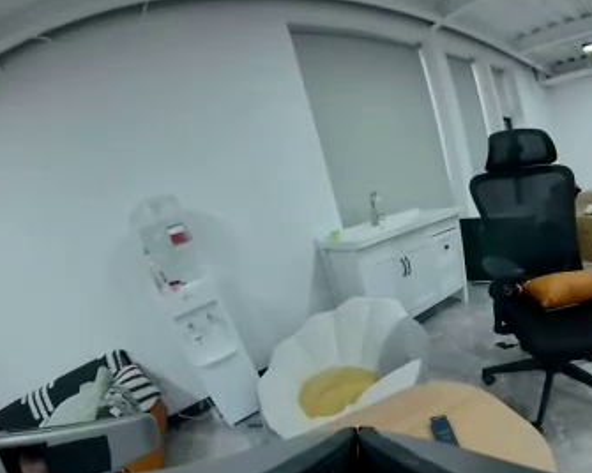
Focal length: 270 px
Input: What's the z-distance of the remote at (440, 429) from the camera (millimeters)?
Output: Maybe 421 mm.
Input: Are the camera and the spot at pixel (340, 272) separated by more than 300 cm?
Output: no
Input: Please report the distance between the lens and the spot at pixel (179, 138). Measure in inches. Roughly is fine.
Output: 62 in.
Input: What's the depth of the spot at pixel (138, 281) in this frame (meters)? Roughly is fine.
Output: Roughly 1.48 m from the viewpoint.
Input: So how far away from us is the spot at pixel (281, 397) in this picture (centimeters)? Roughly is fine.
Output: That's 112 cm.
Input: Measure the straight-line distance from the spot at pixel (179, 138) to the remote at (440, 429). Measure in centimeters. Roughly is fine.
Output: It comes to 182 cm.
